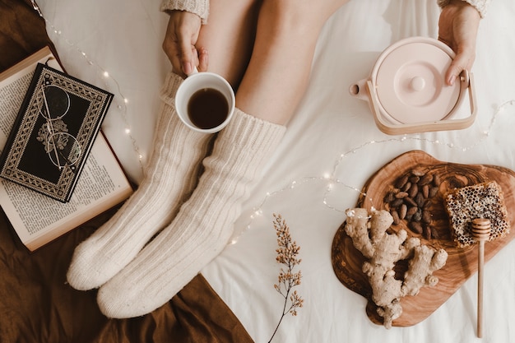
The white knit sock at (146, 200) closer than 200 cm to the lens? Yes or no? yes
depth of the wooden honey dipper ~76.1 cm
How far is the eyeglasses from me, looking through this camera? ~84.4 cm
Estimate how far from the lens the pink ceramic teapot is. ~74.1 cm
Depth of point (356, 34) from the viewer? ~85.4 cm
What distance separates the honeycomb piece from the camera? ~77.7 cm
